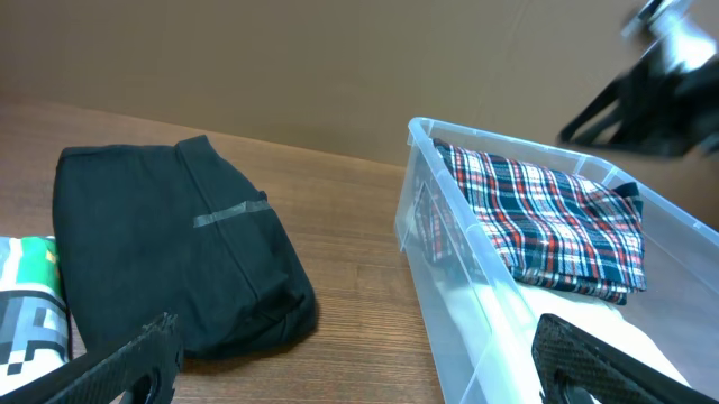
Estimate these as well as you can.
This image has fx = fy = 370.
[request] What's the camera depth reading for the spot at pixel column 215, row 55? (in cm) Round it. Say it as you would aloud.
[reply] fifty-three centimetres
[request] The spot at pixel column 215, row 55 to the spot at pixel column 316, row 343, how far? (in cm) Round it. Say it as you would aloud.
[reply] forty-four centimetres
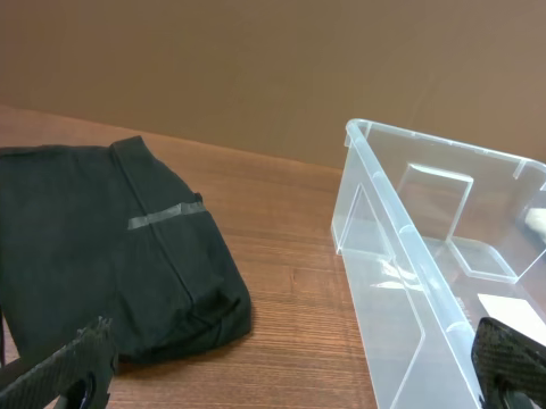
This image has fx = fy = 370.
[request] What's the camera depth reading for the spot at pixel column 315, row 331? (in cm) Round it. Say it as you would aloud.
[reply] thirty-two centimetres
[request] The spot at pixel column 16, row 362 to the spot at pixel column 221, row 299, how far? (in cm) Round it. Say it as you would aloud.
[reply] twenty-two centimetres
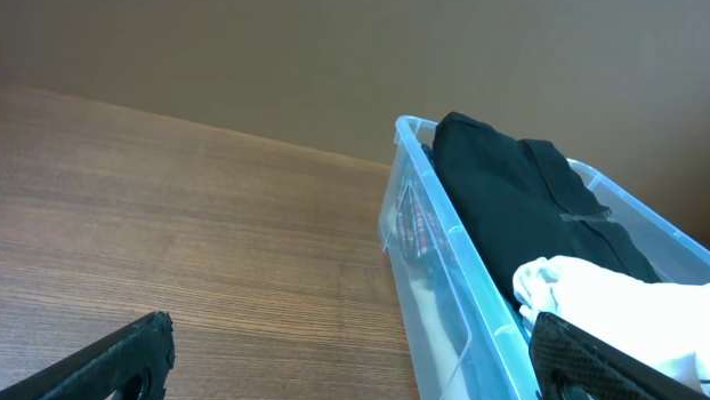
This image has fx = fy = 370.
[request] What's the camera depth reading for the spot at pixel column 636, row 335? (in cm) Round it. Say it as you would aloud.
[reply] twenty-one centimetres
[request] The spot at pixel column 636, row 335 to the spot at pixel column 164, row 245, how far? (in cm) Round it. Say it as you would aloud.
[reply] thirty-six centimetres
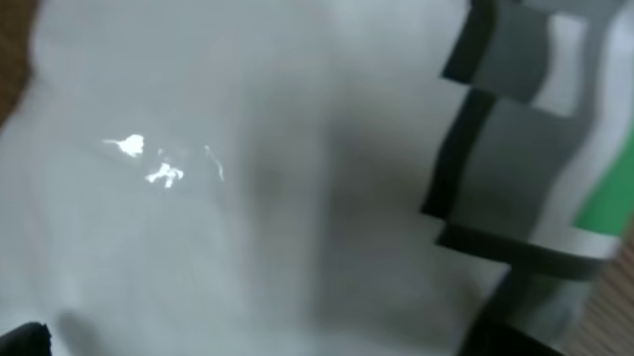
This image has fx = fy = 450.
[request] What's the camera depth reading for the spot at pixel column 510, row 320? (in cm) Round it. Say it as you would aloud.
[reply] eleven centimetres
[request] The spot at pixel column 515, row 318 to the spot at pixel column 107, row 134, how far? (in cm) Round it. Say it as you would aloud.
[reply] eleven centimetres
